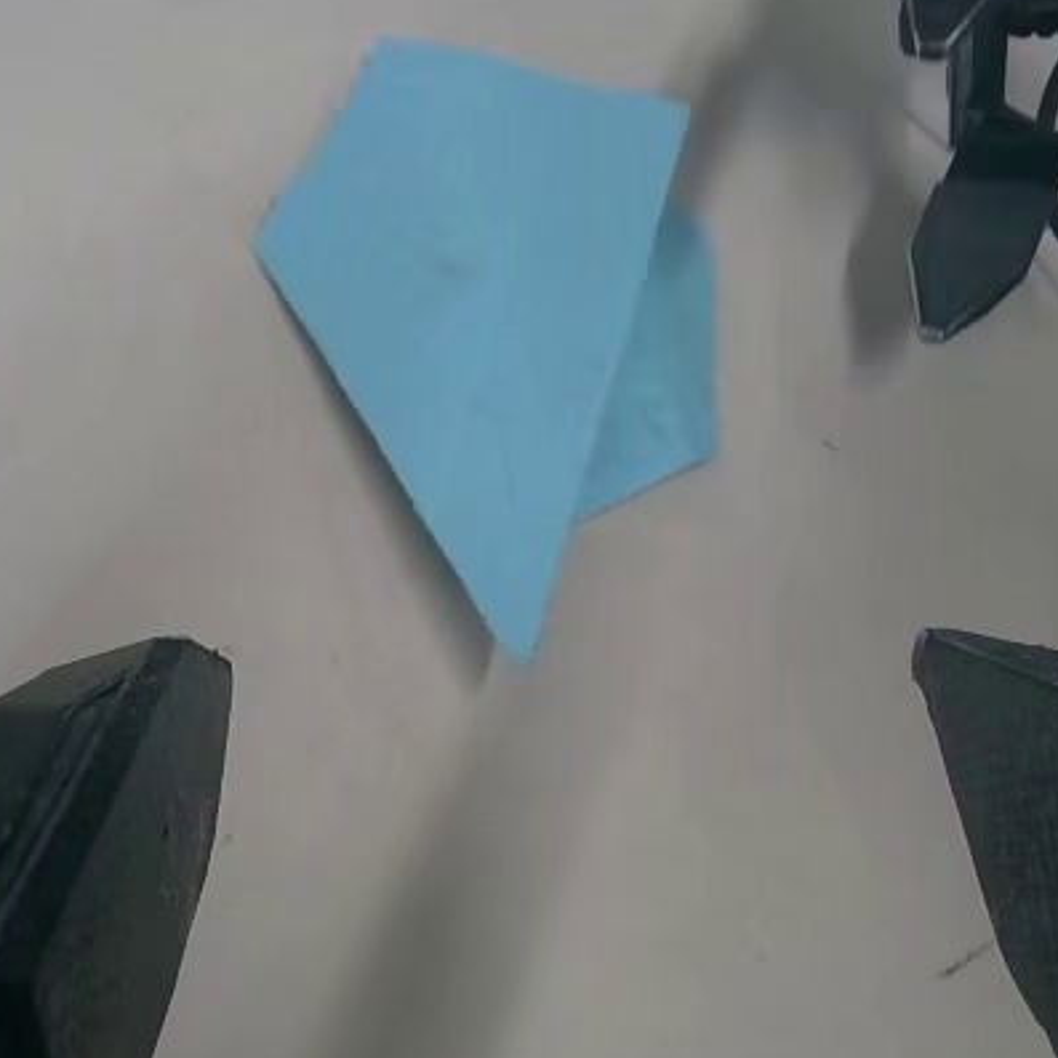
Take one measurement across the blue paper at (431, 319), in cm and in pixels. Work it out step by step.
Physical size ~ 7.4 cm
Opposite edges: (258, 257), (612, 385)
Size in pixels = sqrt((612 - 258)**2 + (385 - 257)**2) = 376 px
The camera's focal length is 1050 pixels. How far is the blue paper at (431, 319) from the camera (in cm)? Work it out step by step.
Distance from the camera = focal length * physical size / size in pixels = 1050 * 7.4 / 376 = 20.7 cm
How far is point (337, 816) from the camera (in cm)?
16.9
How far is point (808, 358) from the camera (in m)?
0.256
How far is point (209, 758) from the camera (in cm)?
9.5
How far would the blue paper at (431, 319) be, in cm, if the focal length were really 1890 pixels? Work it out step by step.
Distance from the camera = focal length * physical size / size in pixels = 1890 * 7.4 / 376 = 37.2 cm
